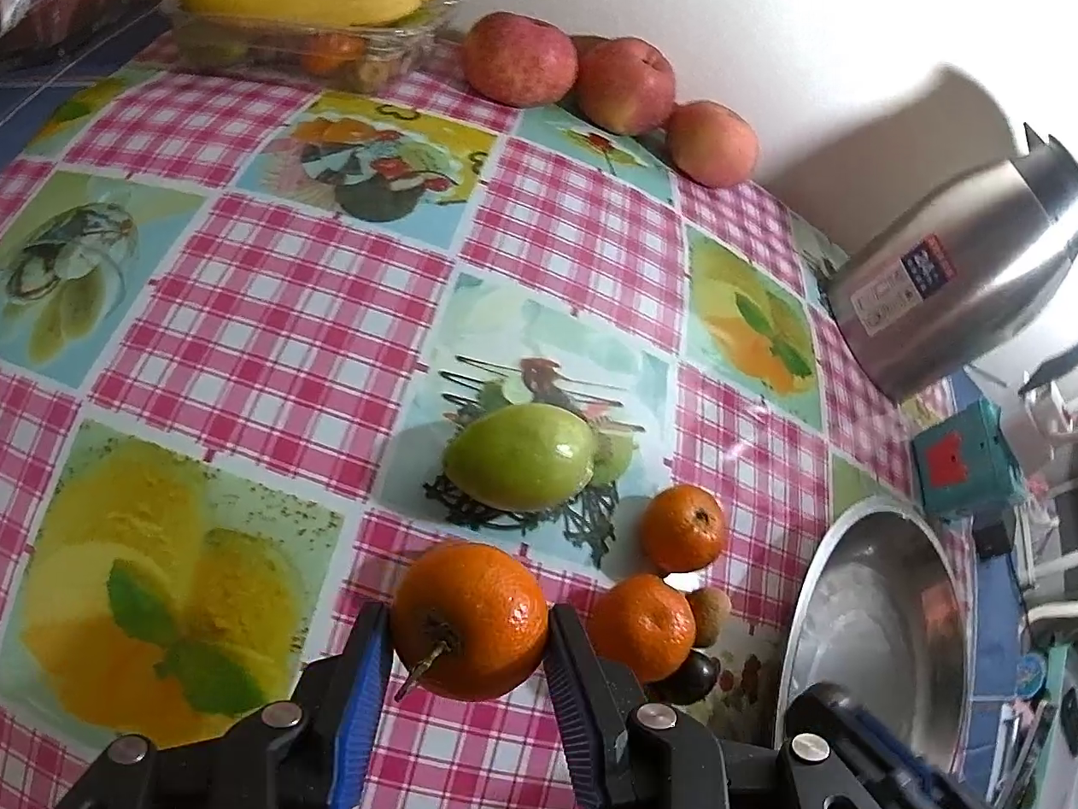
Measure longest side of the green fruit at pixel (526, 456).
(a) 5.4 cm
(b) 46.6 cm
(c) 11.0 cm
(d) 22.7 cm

a

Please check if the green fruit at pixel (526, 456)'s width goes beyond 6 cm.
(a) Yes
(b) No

b

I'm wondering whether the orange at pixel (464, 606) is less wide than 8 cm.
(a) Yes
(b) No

a

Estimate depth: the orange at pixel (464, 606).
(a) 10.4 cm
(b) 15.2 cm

a

